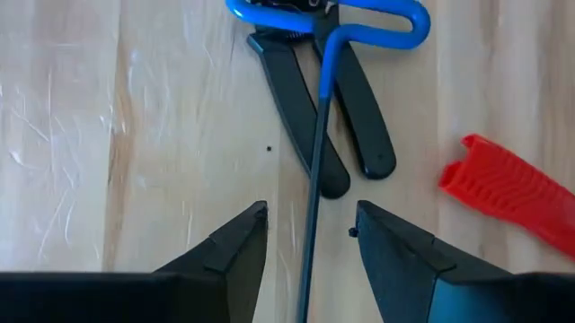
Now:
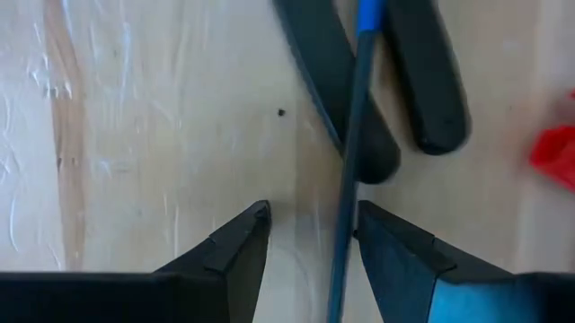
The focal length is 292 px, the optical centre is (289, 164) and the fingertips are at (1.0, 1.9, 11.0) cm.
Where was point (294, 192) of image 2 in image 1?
[277, 206]
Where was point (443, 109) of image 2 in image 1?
[376, 147]
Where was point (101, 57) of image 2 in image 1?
[148, 108]
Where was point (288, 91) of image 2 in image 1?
[274, 134]
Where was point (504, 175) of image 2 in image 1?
[422, 196]
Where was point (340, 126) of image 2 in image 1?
[308, 157]
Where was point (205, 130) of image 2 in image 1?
[216, 158]
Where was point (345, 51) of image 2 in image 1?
[311, 109]
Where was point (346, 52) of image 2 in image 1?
[311, 109]
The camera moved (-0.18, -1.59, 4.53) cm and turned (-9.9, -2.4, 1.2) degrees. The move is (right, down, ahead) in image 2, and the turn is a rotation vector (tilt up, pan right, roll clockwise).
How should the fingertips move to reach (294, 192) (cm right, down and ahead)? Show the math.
In image 1: (277, 206)
Lens distortion: small
Corrected for the turn = (277, 206) rotated by (9.9, 2.4, -1.2) degrees = (290, 155)
Disparity in y = 155 - 192 = -37 px
Pixels from centre = 155 - 164 = -9 px
Depth = (focal length * move down - pixels from centre * move ahead) / disparity = (292 * (-1.59) - (-9) * 4.53) / (-37) = (-464.28 - (-40.77)) / (-37) = -423.51 / (-37) = 11.4 cm
Right of the camera = (x - centre x) * depth / focal length = (294 - 289) * 11.4 / 292 = 0.2 cm
Down from the camera = (y - centre y) * depth / focal length = (192 - 164) * 11.4 / 292 = 1.1 cm
From the fingertips = (right, down, depth) - fingertips = (0.2, 1.1, 11.4) - (1.0, 1.9, 11.0) = (-0.8, -0.8, 0.4) cm
Is that point where the fingertips would close? maybe
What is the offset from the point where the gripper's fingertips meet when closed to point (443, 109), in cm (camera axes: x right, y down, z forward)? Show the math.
In image 1: (376, 147)
Lens distortion: small
Corrected for the turn = (376, 147) rotated by (9.9, 2.4, -1.2) degrees = (391, 93)
Disparity in x = 391 - 443 = -52 px
Pixels from centre = 391 - 289 = 102 px
Depth = (focal length * move right - pixels from centre * move ahead) / disparity = (292 * (-0.18) - 102 * 4.53) / (-52) = (-52.56 - 462.06) / (-52) = -514.62 / (-52) = 9.9 cm
Right of the camera = (x - centre x) * depth / focal length = (443 - 289) * 9.9 / 292 = 5.2 cm
Down from the camera = (y - centre y) * depth / focal length = (109 - 164) * 9.9 / 292 = -1.9 cm
From the fingertips = (right, down, depth) - fingertips = (5.2, -1.9, 9.9) - (1.0, 1.9, 11.0) = (4.2, -3.8, -1.1) cm
Is that point where the fingertips would close? no
